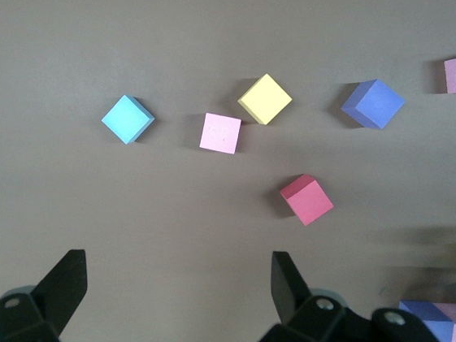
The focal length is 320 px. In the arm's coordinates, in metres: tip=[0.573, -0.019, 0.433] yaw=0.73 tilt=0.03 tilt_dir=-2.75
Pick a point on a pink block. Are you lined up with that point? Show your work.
Pink block: at (220, 134)
Spot straight below the gripper: (199, 164)
Error right in the picture ≈ 0.037 m
Error up in the picture ≈ 0.059 m
Picture right, in the arm's axes = (cos(yaw), sin(yaw)) = (cos(0.73), sin(0.73)) = (0.745, 0.667)
Picture up, in the arm's axes = (-sin(yaw), cos(yaw)) = (-0.667, 0.745)
Move = error right × picture right + error up × picture up = 0.037 × (0.745, 0.667) + 0.059 × (-0.667, 0.745) = (-0.012, 0.069) m
Goal = tip + move = (0.573, -0.019) + (-0.012, 0.069) = (0.561, 0.050) m
Length of the move = √((-0.012)² + 0.069²) = 0.070 m
Lined up (within 0.02 m)? 0.070 ≥ 0.02, so no
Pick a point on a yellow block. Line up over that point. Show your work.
Yellow block: at (265, 98)
Spot straight below the gripper: (199, 164)
Error right in the picture ≈ 0.112 m
Error up in the picture ≈ 0.117 m
Picture right, in the arm's axes = (cos(yaw), sin(yaw)) = (cos(0.73), sin(0.73)) = (0.745, 0.667)
Picture up, in the arm's axes = (-sin(yaw), cos(yaw)) = (-0.667, 0.745)
Move = error right × picture right + error up × picture up = 0.112 × (0.745, 0.667) + 0.117 × (-0.667, 0.745) = (0.005, 0.162) m
Goal = tip + move = (0.573, -0.019) + (0.005, 0.162) = (0.578, 0.143) m
Length of the move = √(0.005² + 0.162²) = 0.162 m
Lined up before the move (within 0.02 m)? 0.162 ≥ 0.02, so no
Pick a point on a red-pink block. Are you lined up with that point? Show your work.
Red-pink block: at (305, 196)
Spot straight below the gripper: (199, 164)
Error right in the picture ≈ 0.183 m
Error up in the picture ≈ -0.049 m
Picture right, in the arm's axes = (cos(yaw), sin(yaw)) = (cos(0.73), sin(0.73)) = (0.745, 0.667)
Picture up, in the arm's axes = (-sin(yaw), cos(yaw)) = (-0.667, 0.745)
Move = error right × picture right + error up × picture up = 0.183 × (0.745, 0.667) + (-0.049) × (-0.667, 0.745) = (0.169, 0.086) m
Goal = tip + move = (0.573, -0.019) + (0.169, 0.086) = (0.742, 0.067) m
Length of the move = √(0.169² + 0.086²) = 0.190 m
Lined up (within 0.02 m)? 0.190 ≥ 0.02, so no
